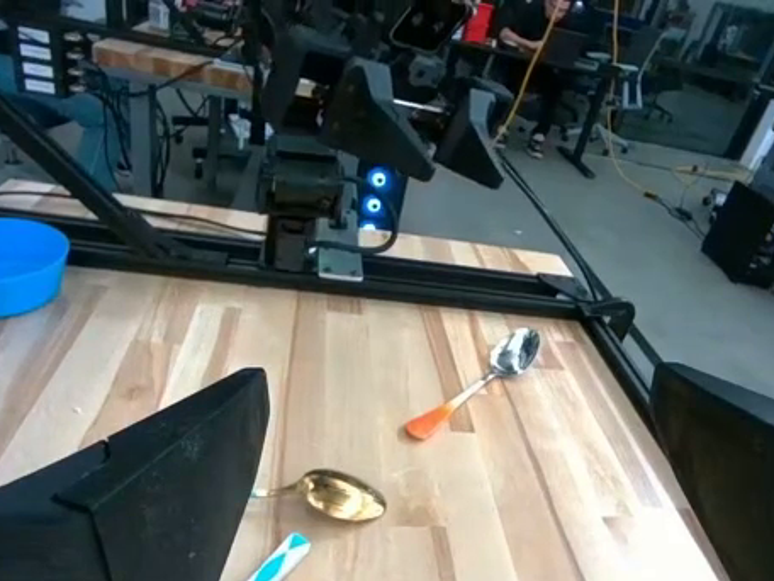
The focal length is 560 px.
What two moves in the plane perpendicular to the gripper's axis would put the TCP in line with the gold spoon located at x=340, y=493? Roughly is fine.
Move 3 inches left and 8 inches down.
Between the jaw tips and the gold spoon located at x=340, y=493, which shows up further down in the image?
In the image, the gold spoon located at x=340, y=493 appears further down.
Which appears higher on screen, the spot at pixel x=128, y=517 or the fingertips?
In the camera image, the fingertips appear higher than the spot at pixel x=128, y=517.
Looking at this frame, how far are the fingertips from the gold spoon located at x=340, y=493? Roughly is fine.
It measures 12 inches.
